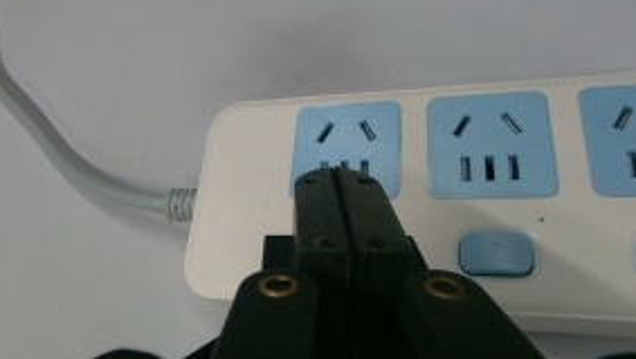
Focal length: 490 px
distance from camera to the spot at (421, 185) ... 14.4cm.
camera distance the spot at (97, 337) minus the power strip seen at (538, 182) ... 4.3cm.
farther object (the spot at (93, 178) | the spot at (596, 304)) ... The spot at (93, 178).
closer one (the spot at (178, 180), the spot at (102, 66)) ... The spot at (178, 180).
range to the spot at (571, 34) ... 18.5cm.
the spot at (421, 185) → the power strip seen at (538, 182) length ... 3.1cm.
